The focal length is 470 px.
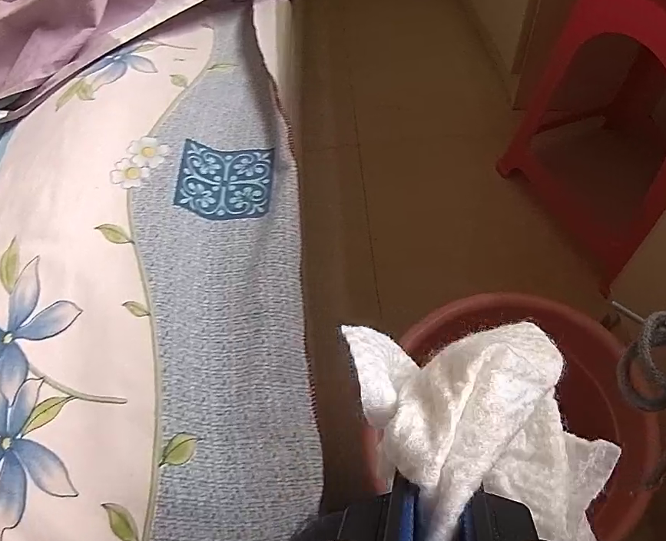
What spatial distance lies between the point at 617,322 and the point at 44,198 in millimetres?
734

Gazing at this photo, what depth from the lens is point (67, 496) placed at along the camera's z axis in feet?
0.811

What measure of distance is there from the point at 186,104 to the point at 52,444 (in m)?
0.359

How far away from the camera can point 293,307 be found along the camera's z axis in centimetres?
37.9

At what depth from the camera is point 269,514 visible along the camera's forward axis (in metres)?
0.295

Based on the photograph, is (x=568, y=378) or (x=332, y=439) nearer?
(x=568, y=378)

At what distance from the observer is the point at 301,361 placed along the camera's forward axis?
14.41 inches

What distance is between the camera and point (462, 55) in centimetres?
110.0

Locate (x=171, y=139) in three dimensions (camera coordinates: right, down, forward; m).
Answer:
(-0.166, -0.134, 0.448)

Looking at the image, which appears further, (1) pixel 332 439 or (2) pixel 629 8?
(1) pixel 332 439

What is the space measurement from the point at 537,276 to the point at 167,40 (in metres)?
0.676

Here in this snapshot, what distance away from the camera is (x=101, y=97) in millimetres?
456

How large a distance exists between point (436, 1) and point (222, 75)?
1.045 metres

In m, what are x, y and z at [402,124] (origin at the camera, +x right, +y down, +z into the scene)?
(0.135, -0.311, 0.968)

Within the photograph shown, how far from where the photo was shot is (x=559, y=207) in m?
0.742

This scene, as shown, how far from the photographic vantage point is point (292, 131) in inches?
17.86

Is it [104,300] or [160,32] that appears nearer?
[104,300]

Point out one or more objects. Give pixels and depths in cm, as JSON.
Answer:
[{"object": "red stool", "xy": [651, 69], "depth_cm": 72.1}, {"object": "bed", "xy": [52, 277], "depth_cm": 33.6}, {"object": "crumpled white paper towel", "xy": [475, 415], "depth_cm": 10.4}]
